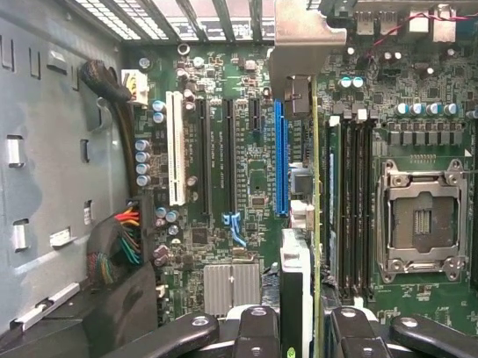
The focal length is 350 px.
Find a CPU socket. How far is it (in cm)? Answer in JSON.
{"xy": [423, 204], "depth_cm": 28.3}
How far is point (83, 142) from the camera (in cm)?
21.1
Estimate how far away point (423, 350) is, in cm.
9.1
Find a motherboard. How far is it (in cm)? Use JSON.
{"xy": [409, 107], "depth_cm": 27.7}
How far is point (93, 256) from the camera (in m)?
0.208
